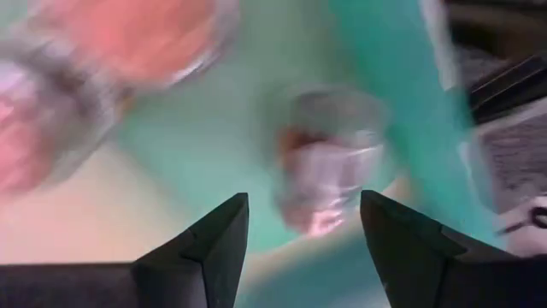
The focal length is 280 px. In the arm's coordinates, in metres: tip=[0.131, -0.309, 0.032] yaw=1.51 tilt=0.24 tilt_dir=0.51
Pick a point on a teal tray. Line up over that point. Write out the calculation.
Teal tray: at (249, 154)
Where the gripper would land: (287, 158)
Gap right in the image ~ -0.019 m
Gap up in the image ~ 0.000 m
Image right, in the arm's axes = (cos(yaw), sin(yaw)) = (cos(1.51), sin(1.51)) = (0.061, 0.998)
Image up, in the arm's axes = (-sin(yaw), cos(yaw)) = (-0.998, 0.061)
Move = gap right * image right + gap up * image up = -0.019 * (0.061, 0.998) + 0.000 * (-0.998, 0.061) = (-0.001, -0.019) m
Target = tip + move = (0.131, -0.309) + (-0.001, -0.019) = (0.130, -0.328) m
Distance to move = sqrt((-0.001)**2 + (-0.019)**2) = 0.019 m
Lined up already (within 0.02 m)? 0.019 < 0.02, so yes
